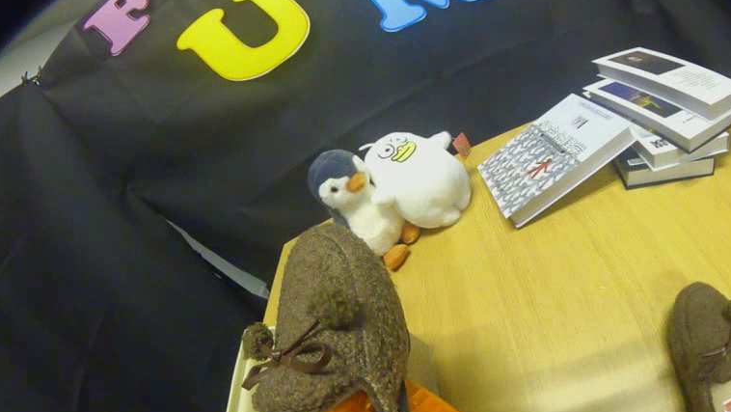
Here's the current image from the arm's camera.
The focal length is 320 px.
The range from the camera to the round light-wood table near <584, 326> is 0.27 m.
In camera coordinates, the surface at <367, 368> has a depth of 0.11 m.
From where the picture was taken, the surface at <331, 392> is about 0.11 m away.
From the viewpoint of this photo, the surface at <302, 388> is 0.12 m away.
From the lens, the surface at <435, 225> is about 0.53 m away.
Looking through the camera, the surface at <352, 227> is about 0.52 m away.
